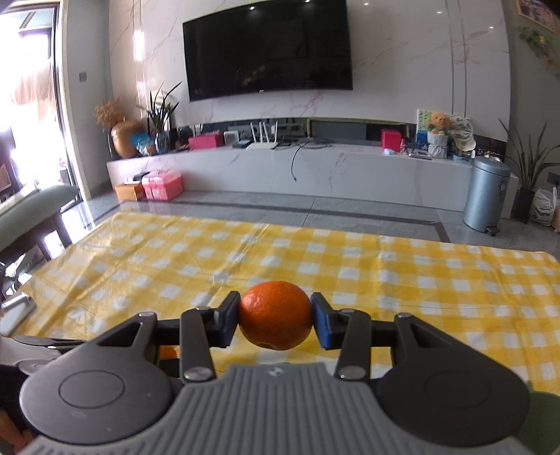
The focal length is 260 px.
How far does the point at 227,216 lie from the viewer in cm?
151.6

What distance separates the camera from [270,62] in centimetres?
146.1

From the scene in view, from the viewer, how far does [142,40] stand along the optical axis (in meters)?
1.643

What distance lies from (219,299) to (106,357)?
1.003 feet

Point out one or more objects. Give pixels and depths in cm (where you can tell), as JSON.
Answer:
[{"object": "green chair", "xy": [32, 217]}, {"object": "grey bin", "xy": [485, 193], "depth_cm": 107.5}, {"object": "marble TV bench", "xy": [315, 168], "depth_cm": 157.2}]

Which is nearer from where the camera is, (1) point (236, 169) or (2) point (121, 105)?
(1) point (236, 169)

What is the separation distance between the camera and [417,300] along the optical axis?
0.313m

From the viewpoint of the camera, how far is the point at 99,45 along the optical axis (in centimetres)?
168.0

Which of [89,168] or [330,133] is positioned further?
[89,168]

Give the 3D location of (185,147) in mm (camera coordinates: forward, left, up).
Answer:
(1971, 736, 716)

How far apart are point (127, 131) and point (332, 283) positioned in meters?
2.290

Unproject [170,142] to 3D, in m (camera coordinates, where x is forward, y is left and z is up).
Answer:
(2.035, 0.904, 0.805)

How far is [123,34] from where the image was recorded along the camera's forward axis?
1.637m

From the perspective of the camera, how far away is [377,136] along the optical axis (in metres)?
1.609

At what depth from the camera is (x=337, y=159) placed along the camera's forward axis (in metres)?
1.505

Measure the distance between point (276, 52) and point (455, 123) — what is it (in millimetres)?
1260

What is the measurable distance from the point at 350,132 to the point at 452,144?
0.716 metres

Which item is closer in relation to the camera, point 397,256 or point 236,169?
point 397,256
